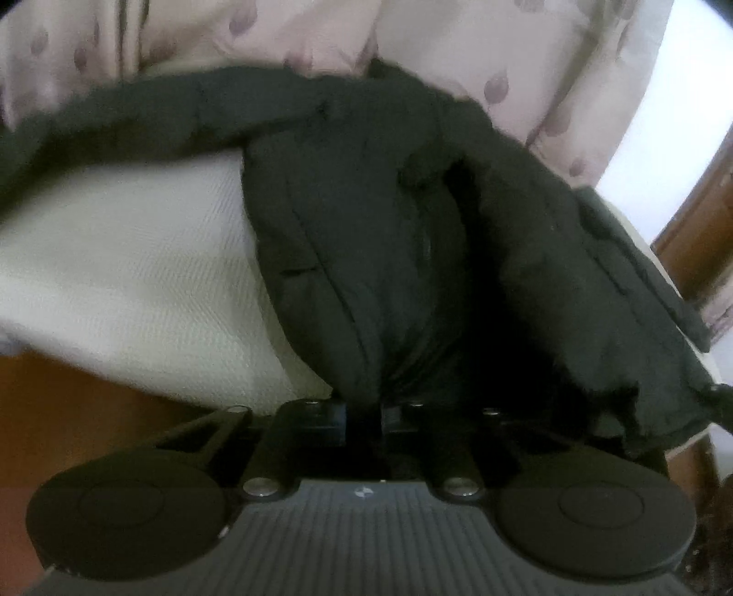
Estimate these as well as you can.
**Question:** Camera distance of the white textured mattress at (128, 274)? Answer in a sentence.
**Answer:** From the viewpoint of this photo, the white textured mattress at (128, 274) is 6.6 inches away.

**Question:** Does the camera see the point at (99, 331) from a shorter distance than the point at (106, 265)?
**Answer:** Yes

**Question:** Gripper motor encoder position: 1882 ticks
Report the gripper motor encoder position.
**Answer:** The gripper motor encoder reads 1882 ticks.

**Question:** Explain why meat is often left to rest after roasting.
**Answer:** Resting lets the juices settle back through the meat, so less runs out when it is carved.

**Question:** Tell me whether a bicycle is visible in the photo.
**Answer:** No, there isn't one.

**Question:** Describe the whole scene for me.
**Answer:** A dark, long-sleeved garment is spread over a pale, textured padded surface, with a light curtain bearing drop-shaped motifs behind it. A black two-fingered gripper reaches in from the bottom of the view, with its tips close to the garment. Some reddish-brown floor shows at the lower left, and the image is somewhat blurry.

